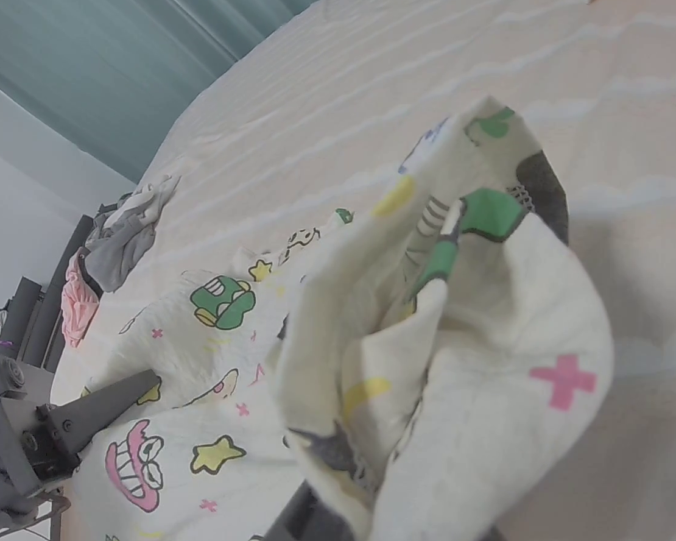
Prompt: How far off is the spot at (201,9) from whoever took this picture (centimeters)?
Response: Approx. 118.3 centimeters

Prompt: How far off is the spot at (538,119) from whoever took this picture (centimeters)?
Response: Approx. 16.2 centimeters

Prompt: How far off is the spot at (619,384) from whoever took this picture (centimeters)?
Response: Approx. 9.1 centimeters

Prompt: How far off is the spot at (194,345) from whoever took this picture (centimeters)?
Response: Approx. 25.0 centimeters

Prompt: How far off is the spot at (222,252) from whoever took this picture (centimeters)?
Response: Approx. 34.8 centimeters

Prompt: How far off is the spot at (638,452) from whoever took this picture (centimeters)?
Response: Approx. 7.5 centimeters

